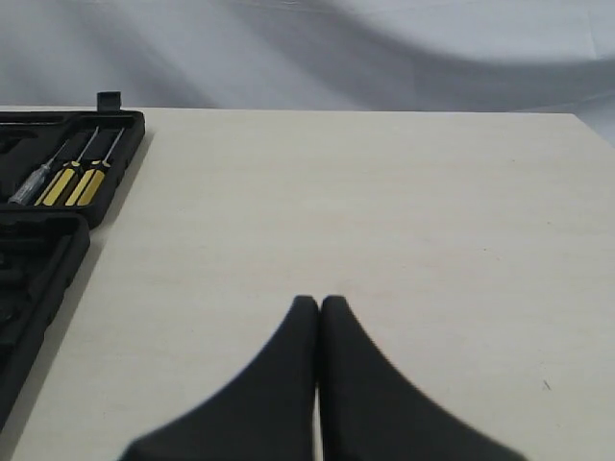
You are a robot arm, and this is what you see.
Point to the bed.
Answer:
Bed not visible.
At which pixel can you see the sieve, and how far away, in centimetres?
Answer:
Not in the image.
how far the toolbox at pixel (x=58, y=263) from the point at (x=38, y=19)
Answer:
60.8 cm.
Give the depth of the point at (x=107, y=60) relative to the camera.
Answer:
81.9 cm.
